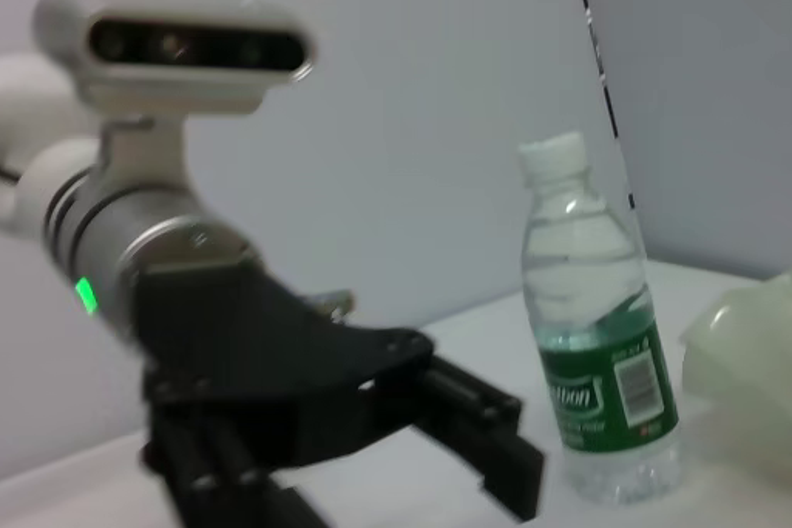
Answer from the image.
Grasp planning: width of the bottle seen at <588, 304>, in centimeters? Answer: Roughly 5.6 cm.
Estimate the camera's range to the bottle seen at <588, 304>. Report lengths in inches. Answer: It's roughly 16.9 in from the lens.
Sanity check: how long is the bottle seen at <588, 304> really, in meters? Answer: I make the bottle seen at <588, 304> about 0.177 m.
